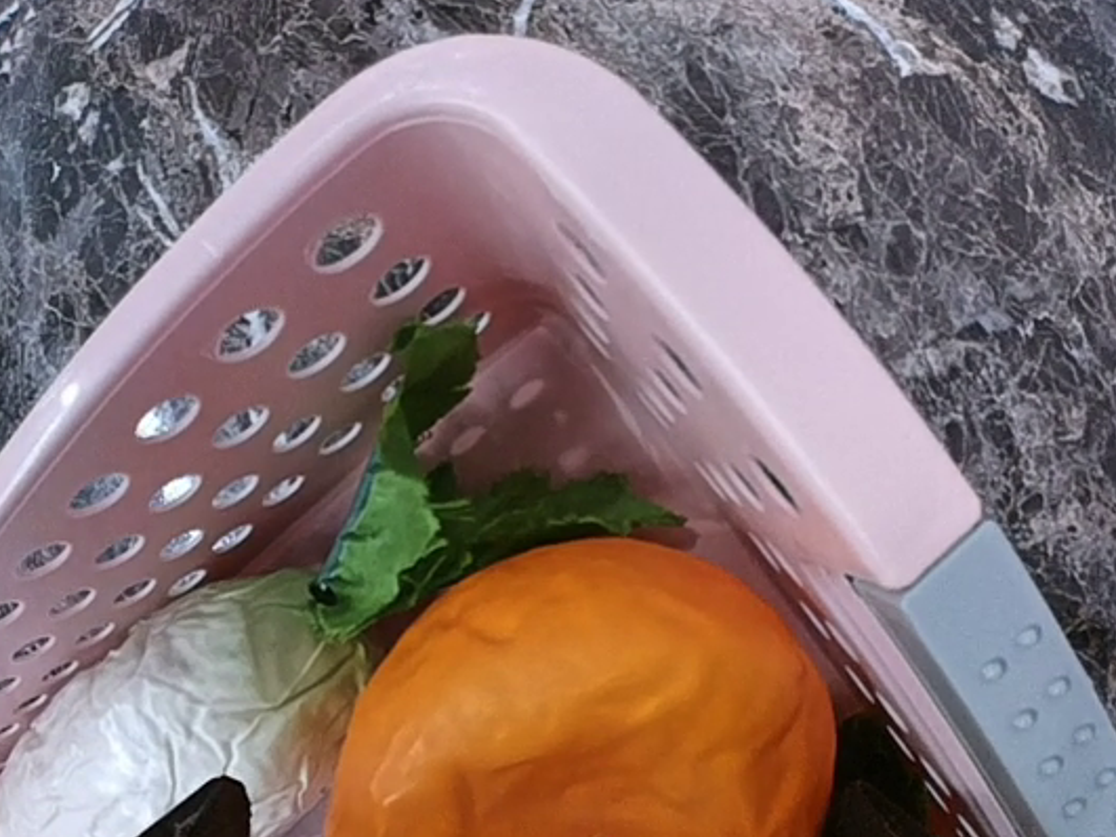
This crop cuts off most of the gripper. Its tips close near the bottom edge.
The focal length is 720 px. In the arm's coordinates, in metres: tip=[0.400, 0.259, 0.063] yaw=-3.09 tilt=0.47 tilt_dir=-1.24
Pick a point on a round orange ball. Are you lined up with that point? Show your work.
Round orange ball: pixel (581, 762)
Where the gripper would land: (540, 831)
Gap right in the image ~ 0.007 m
Gap up in the image ~ 0.016 m
Image right, in the arm's axes = (cos(yaw), sin(yaw)) = (cos(-3.09), sin(-3.09)) = (-0.999, -0.052)
Image up, in the arm's axes = (-sin(yaw), cos(yaw)) = (0.052, -0.999)
Move = gap right * image right + gap up * image up = 0.007 * (-0.999, -0.052) + 0.016 * (0.052, -0.999) = (-0.006, -0.016) m
New position = tip + move = (0.400, 0.259) + (-0.006, -0.016) = (0.394, 0.243) m
Length of the move = sqrt((-0.006)**2 + (-0.016)**2) = 0.017 m
Lined up (within 0.02 m)? 0.017 < 0.02, so yes
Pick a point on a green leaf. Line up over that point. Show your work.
Green leaf: pixel (412, 520)
Where the gripper would land: (540, 831)
Gap right in the image ~ -0.021 m
Gap up in the image ~ 0.043 m
Image right, in the arm's axes = (cos(yaw), sin(yaw)) = (cos(-3.09), sin(-3.09)) = (-0.999, -0.052)
Image up, in the arm's axes = (-sin(yaw), cos(yaw)) = (0.052, -0.999)
Move = gap right * image right + gap up * image up = -0.021 * (-0.999, -0.052) + 0.043 * (0.052, -0.999) = (0.023, -0.042) m
New position = tip + move = (0.400, 0.259) + (0.023, -0.042) = (0.423, 0.217) m
Length of the move = sqrt(0.023**2 + (-0.042)**2) = 0.048 m
Already lined up (within 0.02 m)? 0.048 >= 0.02, so no
